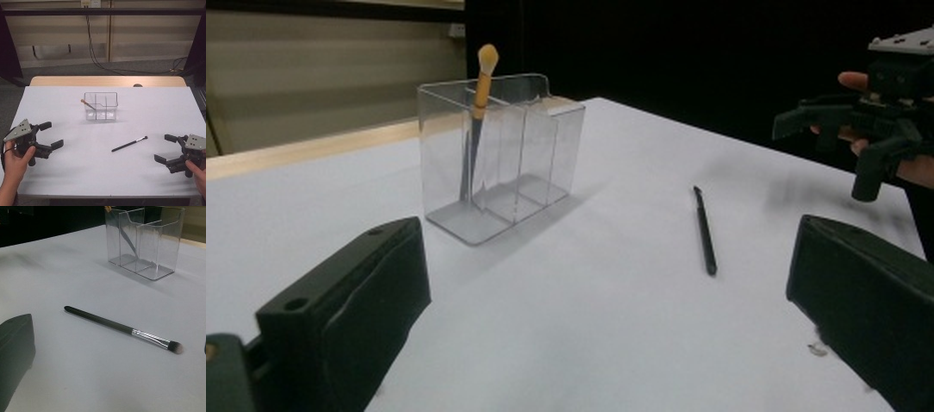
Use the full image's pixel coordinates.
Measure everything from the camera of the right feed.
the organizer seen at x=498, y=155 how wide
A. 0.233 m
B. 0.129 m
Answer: B.
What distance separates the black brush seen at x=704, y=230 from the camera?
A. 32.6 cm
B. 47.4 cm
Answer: A.
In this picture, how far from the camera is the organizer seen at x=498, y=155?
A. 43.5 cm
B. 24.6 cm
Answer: B.
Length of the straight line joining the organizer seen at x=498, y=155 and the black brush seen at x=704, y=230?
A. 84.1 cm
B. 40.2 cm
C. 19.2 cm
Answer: C.
